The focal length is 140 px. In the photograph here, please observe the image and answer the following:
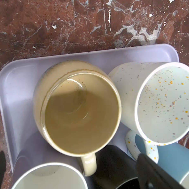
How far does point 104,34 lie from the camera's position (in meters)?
0.229

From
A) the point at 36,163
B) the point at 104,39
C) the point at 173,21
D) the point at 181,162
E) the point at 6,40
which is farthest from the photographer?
the point at 173,21

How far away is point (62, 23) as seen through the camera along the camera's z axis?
0.657 ft

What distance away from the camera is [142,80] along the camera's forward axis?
0.512ft

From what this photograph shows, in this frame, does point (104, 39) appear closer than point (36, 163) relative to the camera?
No

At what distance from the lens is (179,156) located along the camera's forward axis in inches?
8.21

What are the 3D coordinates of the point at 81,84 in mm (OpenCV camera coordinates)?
(-21, -15, 205)

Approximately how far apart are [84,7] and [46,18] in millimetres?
61

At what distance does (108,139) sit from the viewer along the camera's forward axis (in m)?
0.159

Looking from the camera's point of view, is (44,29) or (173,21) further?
(173,21)

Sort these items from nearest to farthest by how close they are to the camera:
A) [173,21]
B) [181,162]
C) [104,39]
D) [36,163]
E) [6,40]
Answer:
[36,163] < [6,40] < [181,162] < [104,39] < [173,21]

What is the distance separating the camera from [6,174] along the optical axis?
0.211 metres

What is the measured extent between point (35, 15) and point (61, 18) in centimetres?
4.0

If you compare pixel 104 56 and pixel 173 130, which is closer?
pixel 173 130

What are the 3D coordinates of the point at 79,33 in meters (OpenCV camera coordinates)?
(-0.025, -0.090, 0.213)

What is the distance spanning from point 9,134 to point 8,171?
64 millimetres

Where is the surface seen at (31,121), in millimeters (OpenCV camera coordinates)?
(-99, 39, 208)

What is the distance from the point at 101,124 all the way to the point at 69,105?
0.060 metres

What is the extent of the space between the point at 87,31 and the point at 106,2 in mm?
53

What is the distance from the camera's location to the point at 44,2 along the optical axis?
184 mm

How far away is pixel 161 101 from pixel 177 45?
0.418 ft

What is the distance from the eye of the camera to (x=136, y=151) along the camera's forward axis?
21.9cm

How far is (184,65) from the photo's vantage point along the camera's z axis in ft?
0.552
